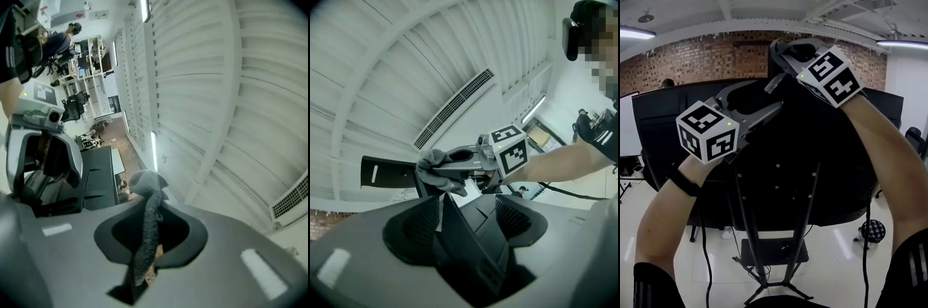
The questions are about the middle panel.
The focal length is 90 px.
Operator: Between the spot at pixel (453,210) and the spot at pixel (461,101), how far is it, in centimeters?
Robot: around 112.8cm
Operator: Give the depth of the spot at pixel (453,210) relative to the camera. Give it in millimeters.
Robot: around 160mm
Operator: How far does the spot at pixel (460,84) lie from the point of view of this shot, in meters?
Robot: around 1.109m
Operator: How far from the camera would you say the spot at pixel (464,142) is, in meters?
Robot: around 1.706m
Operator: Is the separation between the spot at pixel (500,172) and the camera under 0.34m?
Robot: yes
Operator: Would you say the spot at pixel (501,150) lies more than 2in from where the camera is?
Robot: yes
